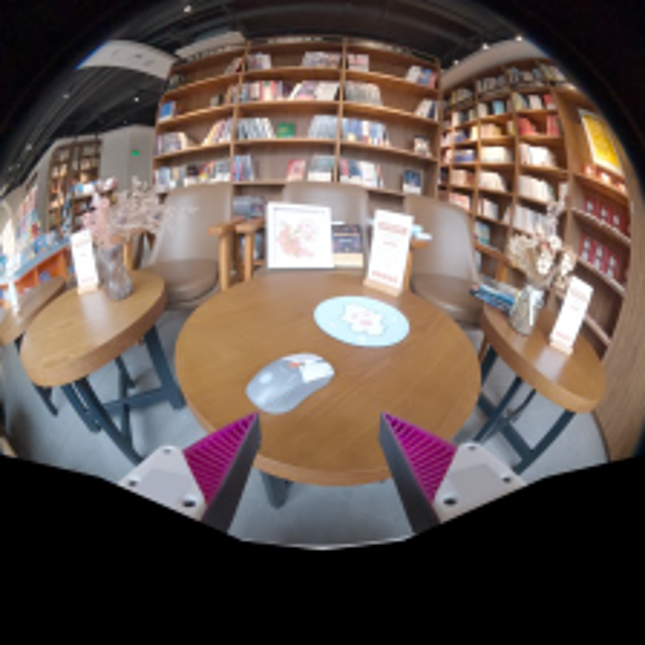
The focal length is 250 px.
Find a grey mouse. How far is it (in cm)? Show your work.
Pixel: (280, 387)
Opposite edges: (274, 360), (301, 398)
Span in the image = sqrt((301 - 274)^2 + (398 - 360)^2) = 47 px
Actual span: about 6.2 cm
Depth = focal length * actual span / span in the image = 250 * 6.2 / 47 = 33.0 cm
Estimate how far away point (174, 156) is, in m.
1.700
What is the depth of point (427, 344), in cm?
46.4
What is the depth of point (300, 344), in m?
0.435
